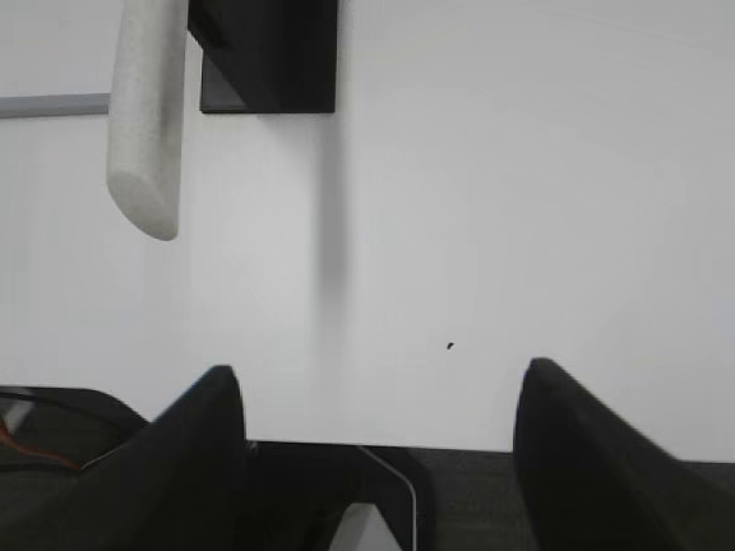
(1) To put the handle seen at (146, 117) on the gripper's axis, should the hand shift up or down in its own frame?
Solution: For pointing at the handle seen at (146, 117), the required vertical shift in the gripper frame is up.
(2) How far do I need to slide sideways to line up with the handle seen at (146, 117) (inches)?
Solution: Taken left-right from the claw, the handle seen at (146, 117) is located 2.9 in left.
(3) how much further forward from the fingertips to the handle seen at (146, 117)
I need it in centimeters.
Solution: Moving straight along its axis, the tool tip reaches the level of the handle seen at (146, 117) after 11.2 cm.
